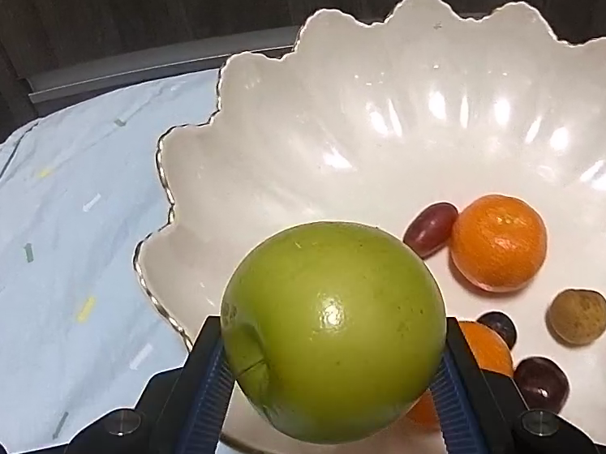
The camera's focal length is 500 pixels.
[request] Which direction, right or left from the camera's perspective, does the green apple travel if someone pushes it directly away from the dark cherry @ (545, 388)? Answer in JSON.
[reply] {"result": "left"}
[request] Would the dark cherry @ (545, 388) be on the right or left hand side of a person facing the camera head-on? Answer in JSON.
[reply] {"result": "left"}
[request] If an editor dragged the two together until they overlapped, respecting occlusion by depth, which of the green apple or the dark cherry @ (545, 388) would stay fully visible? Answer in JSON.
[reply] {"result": "the green apple"}
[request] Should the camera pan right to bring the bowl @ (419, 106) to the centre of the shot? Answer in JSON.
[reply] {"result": "yes"}
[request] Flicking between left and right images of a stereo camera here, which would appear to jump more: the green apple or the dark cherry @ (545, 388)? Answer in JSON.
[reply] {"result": "the green apple"}
